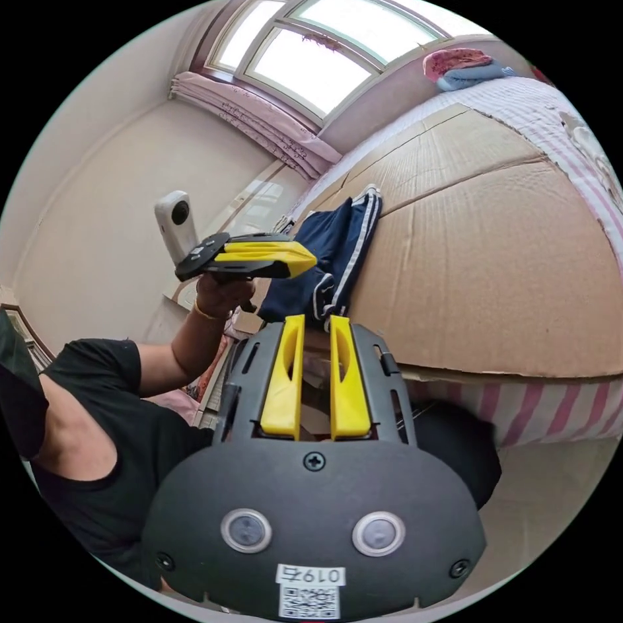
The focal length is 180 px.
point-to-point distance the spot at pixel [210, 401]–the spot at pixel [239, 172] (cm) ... 701.2
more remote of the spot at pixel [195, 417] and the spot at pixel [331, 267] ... spot at pixel [195, 417]
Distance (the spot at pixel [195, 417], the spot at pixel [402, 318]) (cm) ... 446.0
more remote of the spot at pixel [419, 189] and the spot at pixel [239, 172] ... spot at pixel [239, 172]
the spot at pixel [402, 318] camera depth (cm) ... 52.6
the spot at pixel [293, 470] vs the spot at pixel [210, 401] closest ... spot at pixel [293, 470]
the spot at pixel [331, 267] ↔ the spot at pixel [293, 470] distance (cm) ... 88.2
